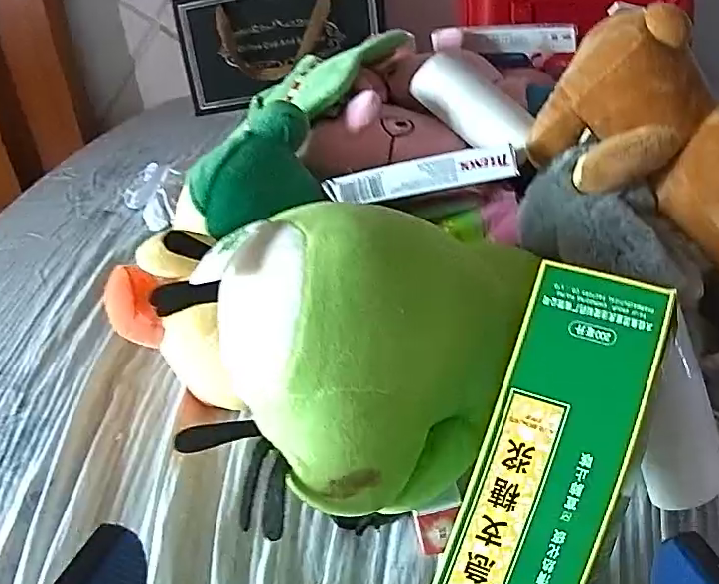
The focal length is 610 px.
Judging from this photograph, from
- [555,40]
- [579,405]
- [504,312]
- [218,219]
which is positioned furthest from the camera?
[555,40]

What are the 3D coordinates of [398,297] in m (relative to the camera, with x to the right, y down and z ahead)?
(0.014, 0.002, 0.223)

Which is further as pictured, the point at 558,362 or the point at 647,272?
the point at 647,272

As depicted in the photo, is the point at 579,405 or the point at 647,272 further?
the point at 647,272

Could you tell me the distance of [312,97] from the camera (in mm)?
423

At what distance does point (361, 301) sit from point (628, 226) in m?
0.149

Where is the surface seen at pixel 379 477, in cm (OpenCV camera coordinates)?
(0.7, 6.9, 22.2)

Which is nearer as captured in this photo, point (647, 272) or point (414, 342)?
point (414, 342)

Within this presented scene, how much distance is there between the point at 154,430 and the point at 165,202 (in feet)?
0.958

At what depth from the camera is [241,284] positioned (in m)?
0.235

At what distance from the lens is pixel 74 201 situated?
0.682 meters

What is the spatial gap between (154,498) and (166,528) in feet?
0.080

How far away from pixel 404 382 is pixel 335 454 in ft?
0.119

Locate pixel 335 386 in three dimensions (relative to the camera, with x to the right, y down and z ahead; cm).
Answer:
(-0.9, 3.3, 21.4)

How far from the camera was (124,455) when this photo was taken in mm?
355

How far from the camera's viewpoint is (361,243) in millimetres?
228

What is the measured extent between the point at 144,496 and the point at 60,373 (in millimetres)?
153

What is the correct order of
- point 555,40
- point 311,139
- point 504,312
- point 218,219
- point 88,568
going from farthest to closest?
point 555,40 → point 311,139 → point 218,219 → point 504,312 → point 88,568

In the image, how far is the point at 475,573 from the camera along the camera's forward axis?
7.78 inches

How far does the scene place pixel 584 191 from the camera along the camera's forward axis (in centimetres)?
30.3

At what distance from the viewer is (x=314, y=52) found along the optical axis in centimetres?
79.5

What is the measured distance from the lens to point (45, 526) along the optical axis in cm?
31.3

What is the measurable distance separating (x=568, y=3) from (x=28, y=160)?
85.2 cm
